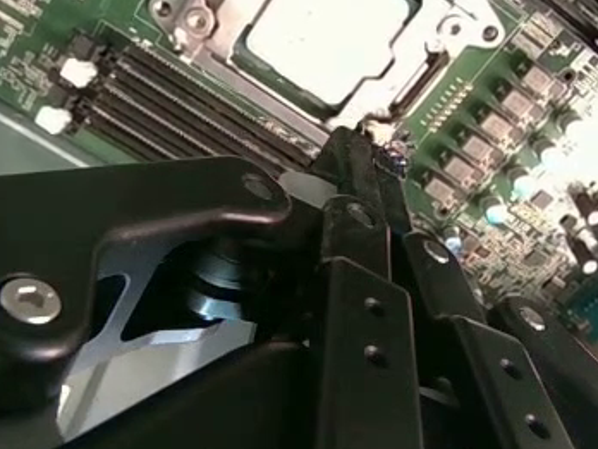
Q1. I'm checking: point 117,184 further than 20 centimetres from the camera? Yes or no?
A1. no

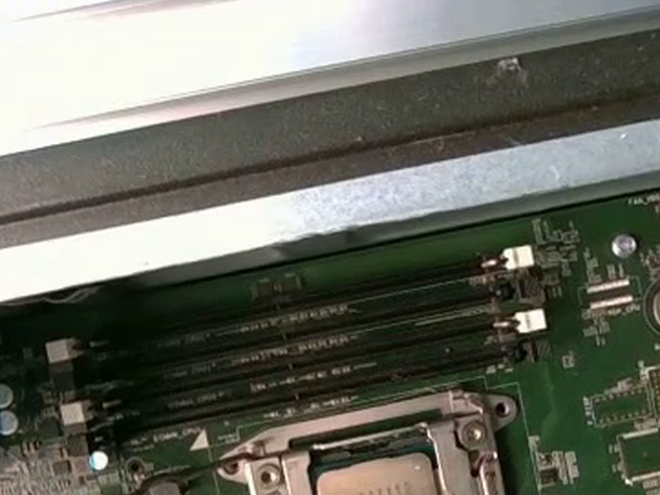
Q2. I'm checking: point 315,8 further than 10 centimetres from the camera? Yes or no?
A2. yes

